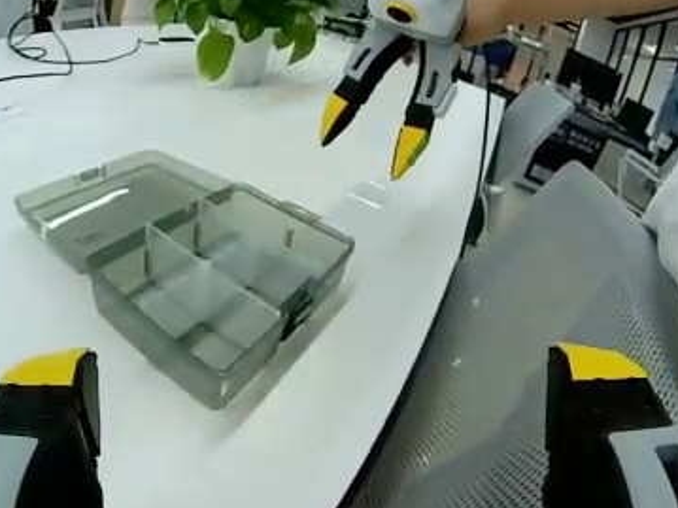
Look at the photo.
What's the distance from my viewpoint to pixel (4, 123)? ~36.9 centimeters
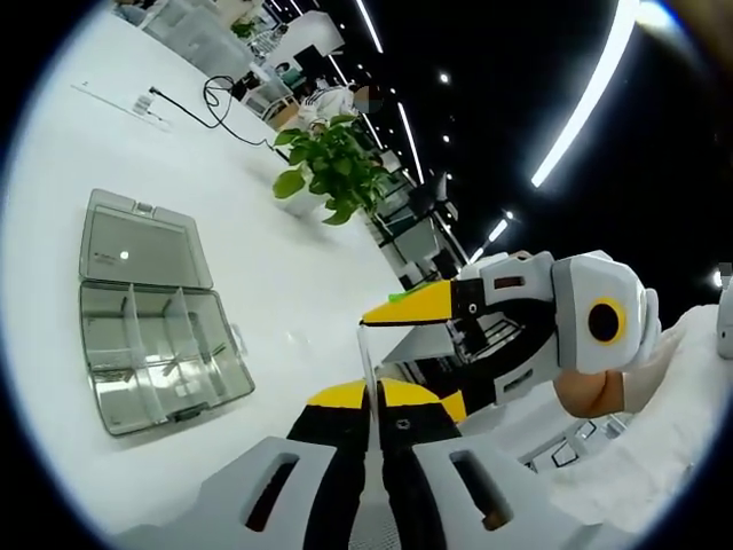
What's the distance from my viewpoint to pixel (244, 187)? ~49.6 centimeters
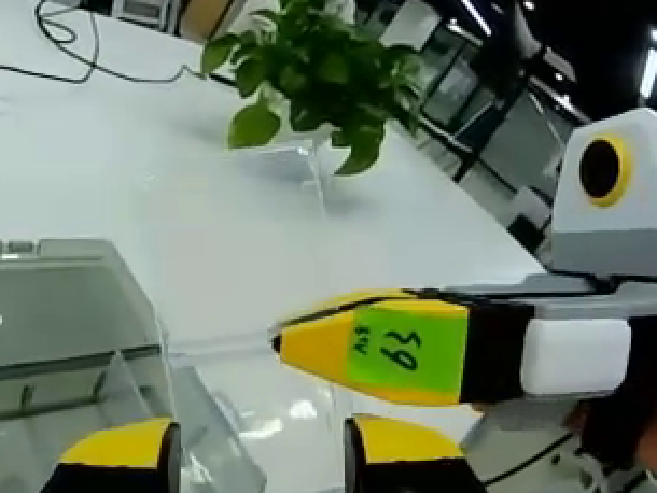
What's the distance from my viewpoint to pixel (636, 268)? ~13.9 centimeters
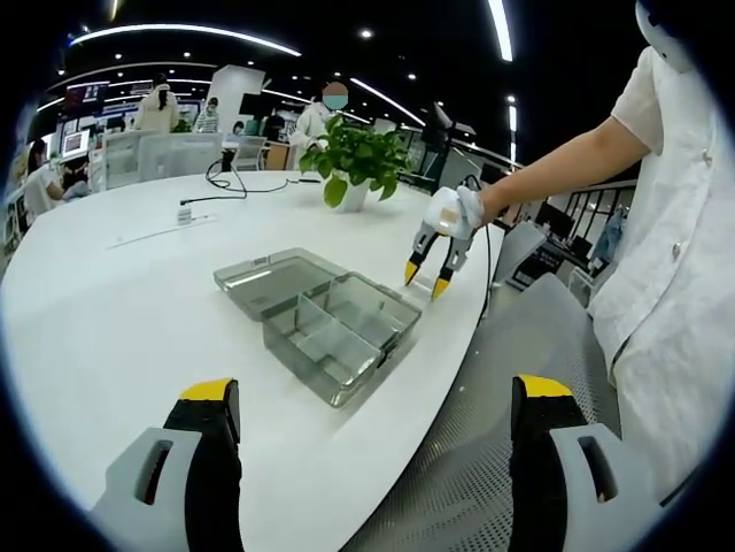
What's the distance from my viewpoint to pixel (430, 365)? ~29.4 centimeters
